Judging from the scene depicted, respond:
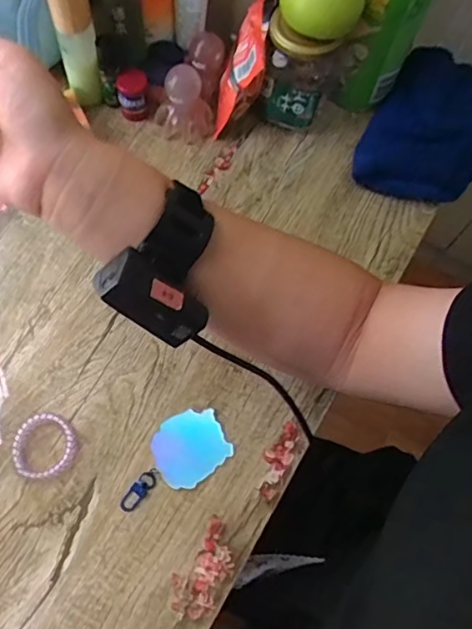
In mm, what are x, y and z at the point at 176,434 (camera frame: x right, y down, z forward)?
(-49, 97, 429)

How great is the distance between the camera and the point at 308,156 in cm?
54.4

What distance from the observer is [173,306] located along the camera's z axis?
0.320 m

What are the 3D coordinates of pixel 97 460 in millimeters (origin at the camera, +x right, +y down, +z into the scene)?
(-112, 117, 420)

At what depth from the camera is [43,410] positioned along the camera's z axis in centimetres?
43.2

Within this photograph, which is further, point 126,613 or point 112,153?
point 126,613

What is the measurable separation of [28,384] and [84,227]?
178 millimetres

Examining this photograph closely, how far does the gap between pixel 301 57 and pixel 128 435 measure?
35.3 cm

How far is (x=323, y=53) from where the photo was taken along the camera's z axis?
477 millimetres

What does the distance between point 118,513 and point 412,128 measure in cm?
41.9

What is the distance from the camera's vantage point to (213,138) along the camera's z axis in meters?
0.544

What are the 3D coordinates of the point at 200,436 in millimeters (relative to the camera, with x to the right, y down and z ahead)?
(-29, 99, 430)

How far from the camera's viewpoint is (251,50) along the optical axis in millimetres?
489

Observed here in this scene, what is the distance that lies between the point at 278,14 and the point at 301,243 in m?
0.212

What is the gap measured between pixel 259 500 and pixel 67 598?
160 mm

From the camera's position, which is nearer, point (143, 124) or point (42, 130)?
point (42, 130)

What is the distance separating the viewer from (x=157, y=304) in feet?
1.027

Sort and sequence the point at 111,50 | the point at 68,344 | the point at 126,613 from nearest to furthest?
the point at 126,613 → the point at 68,344 → the point at 111,50

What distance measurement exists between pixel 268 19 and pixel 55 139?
0.929 feet

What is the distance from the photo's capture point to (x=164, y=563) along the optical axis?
0.396m

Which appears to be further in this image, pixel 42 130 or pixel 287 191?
pixel 287 191

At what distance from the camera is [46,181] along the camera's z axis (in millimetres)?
315

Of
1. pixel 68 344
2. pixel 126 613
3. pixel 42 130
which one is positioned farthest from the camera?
pixel 68 344
